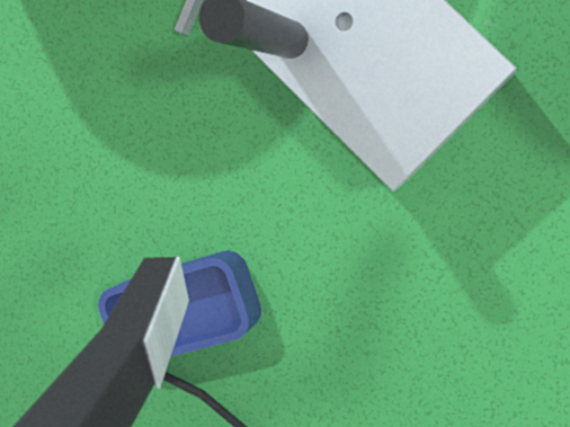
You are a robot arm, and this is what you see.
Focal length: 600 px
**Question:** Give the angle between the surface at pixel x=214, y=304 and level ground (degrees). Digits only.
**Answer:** 0

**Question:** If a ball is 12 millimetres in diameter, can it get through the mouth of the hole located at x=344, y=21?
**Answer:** no

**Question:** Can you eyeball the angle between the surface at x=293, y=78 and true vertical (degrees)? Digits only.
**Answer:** 90

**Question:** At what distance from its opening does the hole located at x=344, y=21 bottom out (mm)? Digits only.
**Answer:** 6

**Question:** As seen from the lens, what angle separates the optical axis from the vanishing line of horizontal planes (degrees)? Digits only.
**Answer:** 68

